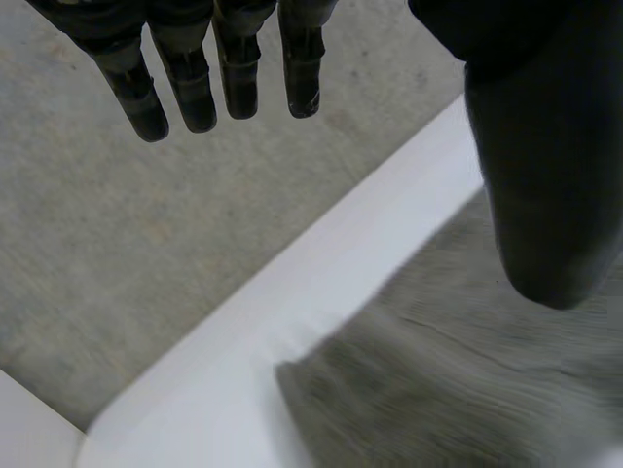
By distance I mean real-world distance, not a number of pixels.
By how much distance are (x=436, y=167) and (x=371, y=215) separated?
120 mm

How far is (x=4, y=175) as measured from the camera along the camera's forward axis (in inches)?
18.78

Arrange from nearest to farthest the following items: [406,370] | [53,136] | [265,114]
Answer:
[406,370]
[53,136]
[265,114]

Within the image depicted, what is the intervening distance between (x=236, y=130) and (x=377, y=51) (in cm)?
28.3

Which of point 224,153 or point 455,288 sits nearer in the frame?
point 455,288

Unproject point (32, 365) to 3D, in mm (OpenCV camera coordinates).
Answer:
(-376, 172, 509)

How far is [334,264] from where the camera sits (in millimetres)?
477

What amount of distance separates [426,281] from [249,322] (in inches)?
9.16

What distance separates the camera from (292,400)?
12.80 inches

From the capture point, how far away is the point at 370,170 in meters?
0.665

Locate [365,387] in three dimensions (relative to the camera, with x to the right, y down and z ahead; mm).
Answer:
(41, 116, 295)

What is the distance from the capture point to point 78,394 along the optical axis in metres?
0.533

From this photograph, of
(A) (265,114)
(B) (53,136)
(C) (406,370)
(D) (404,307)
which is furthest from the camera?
(A) (265,114)

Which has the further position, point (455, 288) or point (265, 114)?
point (265, 114)

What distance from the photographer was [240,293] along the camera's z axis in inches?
22.60

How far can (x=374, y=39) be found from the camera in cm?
64.4

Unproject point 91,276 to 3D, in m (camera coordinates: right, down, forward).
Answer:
(-0.306, 0.054, 0.525)

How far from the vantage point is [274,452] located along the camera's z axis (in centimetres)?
29.2

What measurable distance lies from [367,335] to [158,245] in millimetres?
354

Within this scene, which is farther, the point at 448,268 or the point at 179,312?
the point at 179,312

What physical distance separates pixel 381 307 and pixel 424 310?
1.83 inches

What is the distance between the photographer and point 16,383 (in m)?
0.499

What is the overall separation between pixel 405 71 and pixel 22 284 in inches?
26.49
